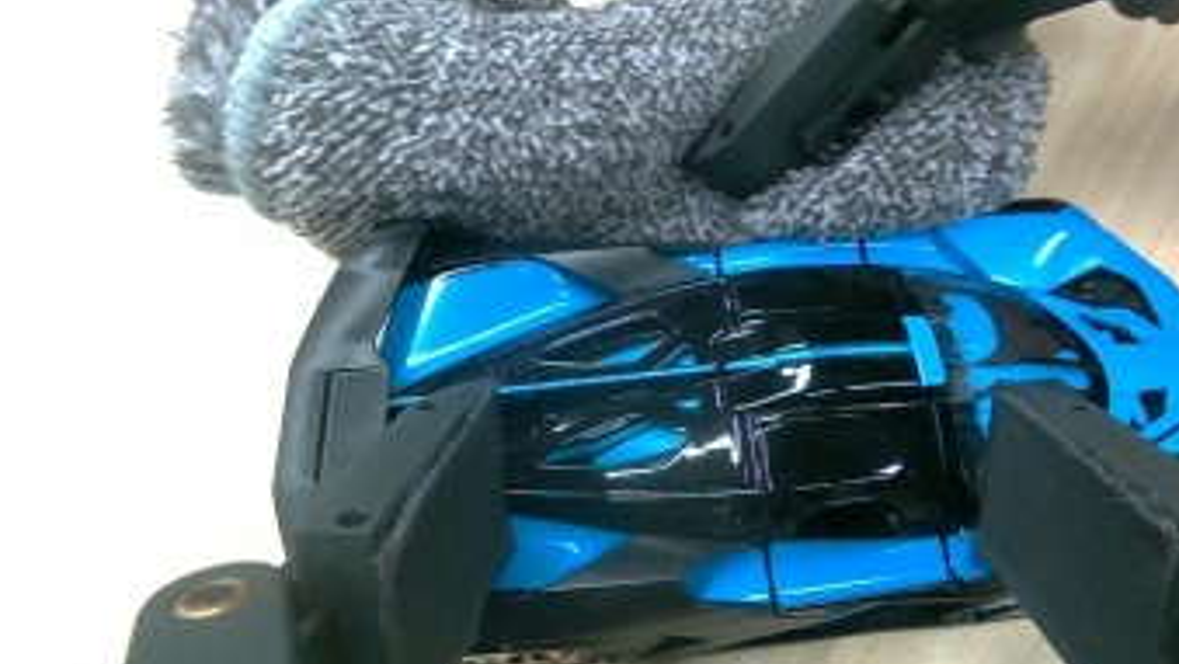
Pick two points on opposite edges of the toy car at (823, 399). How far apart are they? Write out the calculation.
Actual size ≈ 6.2 cm
Endpoints: (806, 243), (850, 629)
Apparent size = sqrt((850 - 806)^2 + (629 - 243)^2) = 388 px
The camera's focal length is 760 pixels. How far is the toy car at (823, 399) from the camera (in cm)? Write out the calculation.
Depth = focal length * actual size / apparent size = 760 * 6.2 / 388 = 12.1 cm
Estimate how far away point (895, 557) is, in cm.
10.4
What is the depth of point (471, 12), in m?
0.121
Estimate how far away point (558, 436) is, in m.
0.107
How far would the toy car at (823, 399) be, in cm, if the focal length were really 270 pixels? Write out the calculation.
Depth = focal length * actual size / apparent size = 270 * 6.2 / 388 = 4.3 cm
